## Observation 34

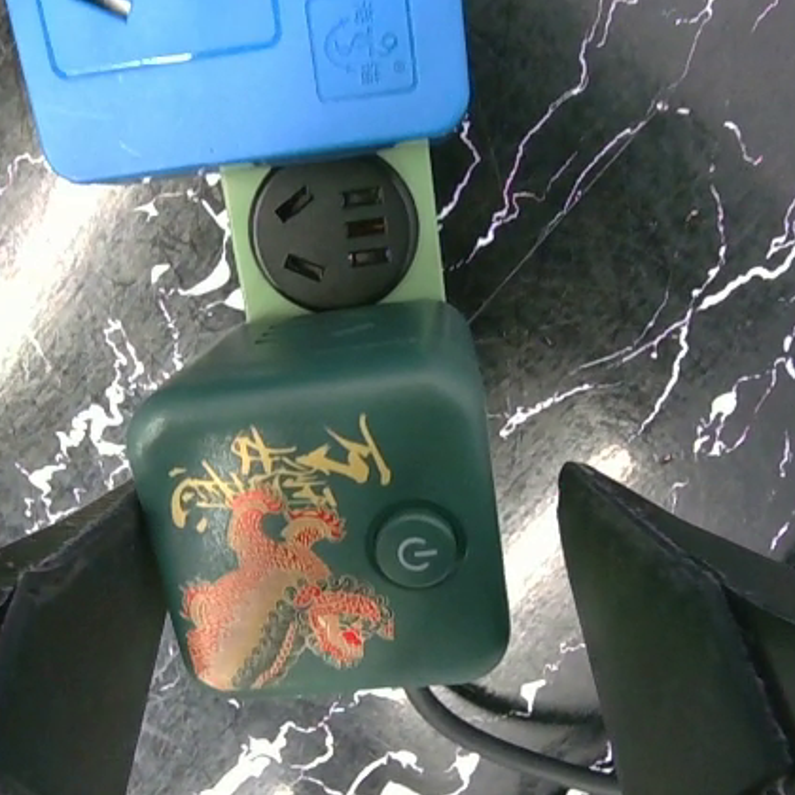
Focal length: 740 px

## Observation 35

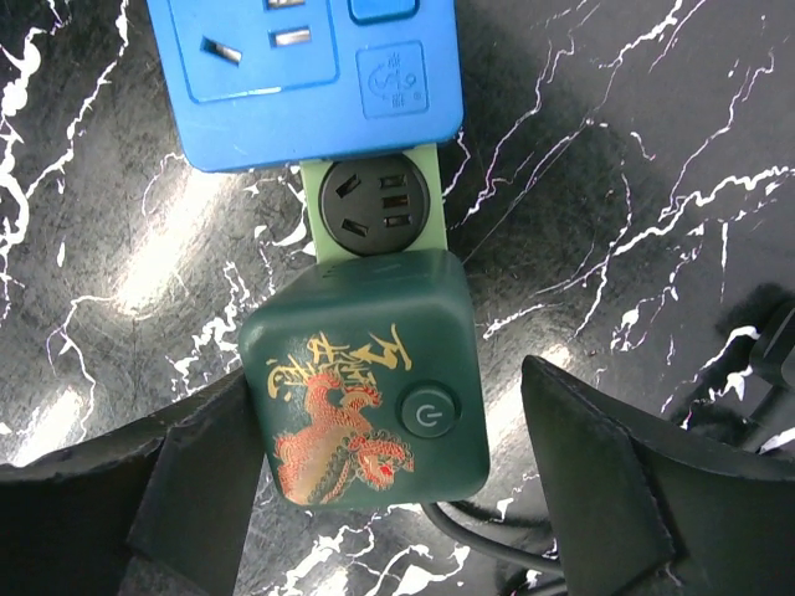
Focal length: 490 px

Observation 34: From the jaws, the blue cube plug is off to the left as seen in the photo.
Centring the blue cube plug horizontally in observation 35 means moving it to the right.
